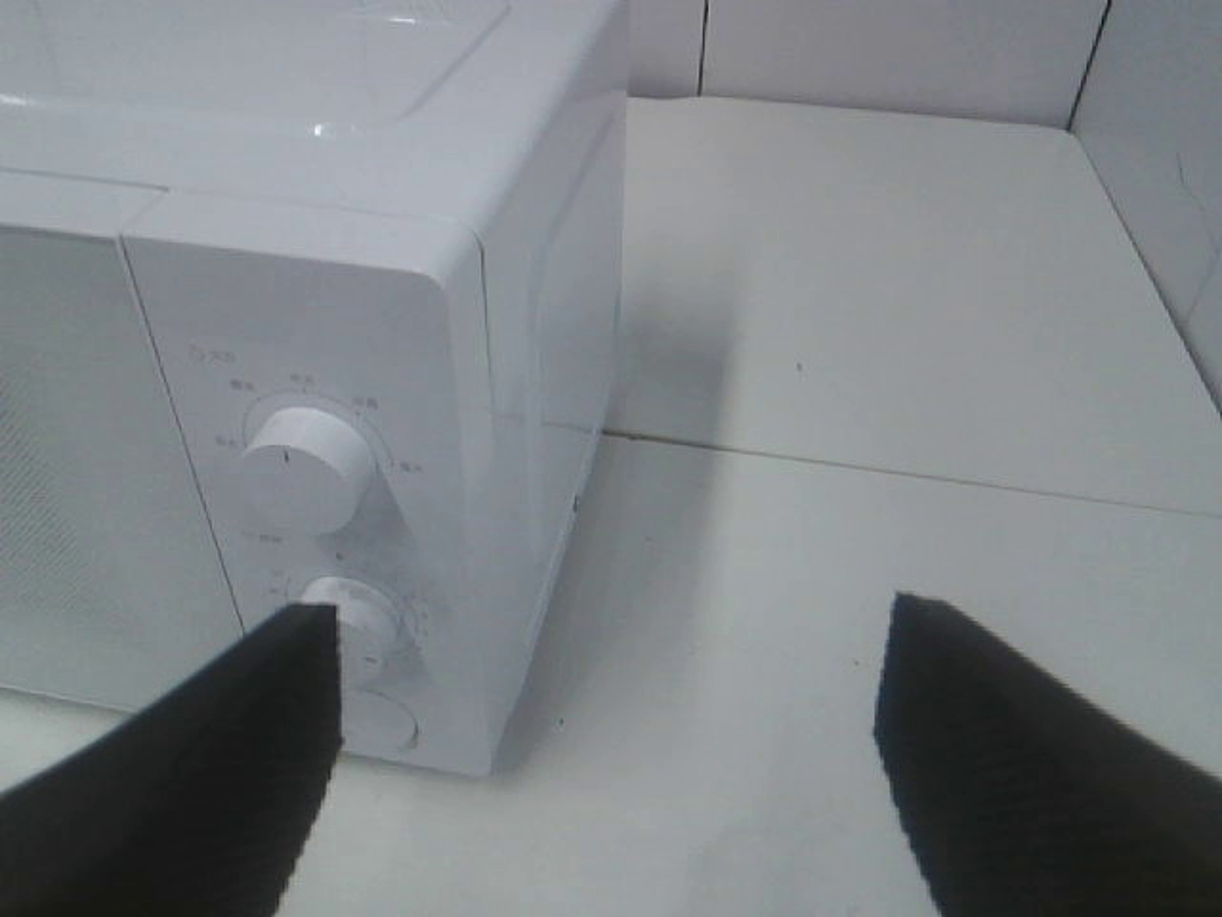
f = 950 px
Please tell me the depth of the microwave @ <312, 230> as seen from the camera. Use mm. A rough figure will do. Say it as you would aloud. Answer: two hundred sixty-eight millimetres
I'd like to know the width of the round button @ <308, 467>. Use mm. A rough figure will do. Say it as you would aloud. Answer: thirty-five millimetres
